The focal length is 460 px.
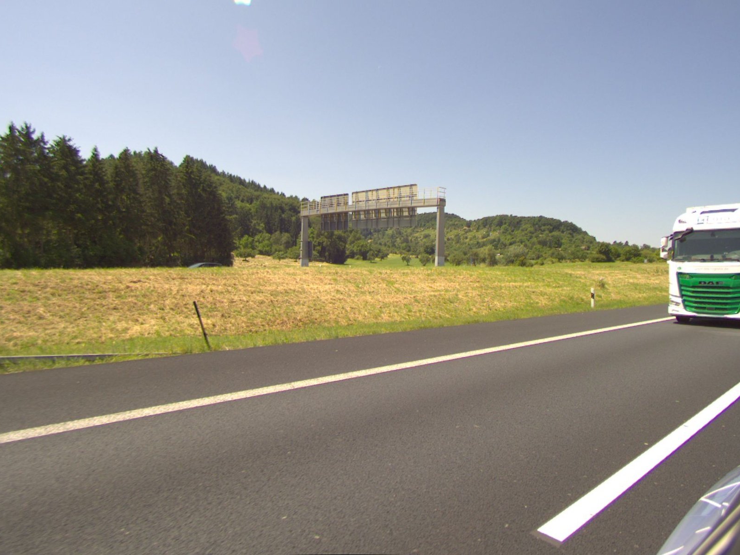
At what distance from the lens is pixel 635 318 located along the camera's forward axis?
1658 cm

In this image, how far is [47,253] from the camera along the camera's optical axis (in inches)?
2166

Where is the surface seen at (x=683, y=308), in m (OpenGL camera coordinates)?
(10.12, -0.95, -15.43)

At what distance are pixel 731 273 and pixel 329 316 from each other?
12.4 metres

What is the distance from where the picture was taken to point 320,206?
55.0 meters

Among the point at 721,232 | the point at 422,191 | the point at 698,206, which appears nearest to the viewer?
the point at 721,232

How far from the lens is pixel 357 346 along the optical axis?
30.9ft

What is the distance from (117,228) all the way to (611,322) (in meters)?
66.5

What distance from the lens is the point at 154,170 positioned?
7512 cm

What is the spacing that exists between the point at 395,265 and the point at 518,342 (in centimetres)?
2062

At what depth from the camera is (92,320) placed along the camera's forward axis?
442 inches

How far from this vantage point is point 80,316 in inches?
443

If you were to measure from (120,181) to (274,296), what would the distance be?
2429 inches

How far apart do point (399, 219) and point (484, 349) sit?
38635mm

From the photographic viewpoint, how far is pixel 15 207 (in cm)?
4927

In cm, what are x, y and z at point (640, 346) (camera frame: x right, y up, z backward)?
(570, -141, -1004)

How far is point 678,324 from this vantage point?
48.0ft

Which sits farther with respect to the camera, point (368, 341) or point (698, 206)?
point (698, 206)

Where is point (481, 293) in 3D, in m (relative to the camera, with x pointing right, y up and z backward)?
(5.64, -0.77, -23.71)

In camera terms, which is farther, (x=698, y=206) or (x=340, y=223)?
(x=340, y=223)

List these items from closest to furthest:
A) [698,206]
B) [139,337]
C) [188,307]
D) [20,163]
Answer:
[139,337]
[188,307]
[698,206]
[20,163]

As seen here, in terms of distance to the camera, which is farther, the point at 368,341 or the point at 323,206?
the point at 323,206

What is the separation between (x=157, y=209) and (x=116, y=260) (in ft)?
44.4
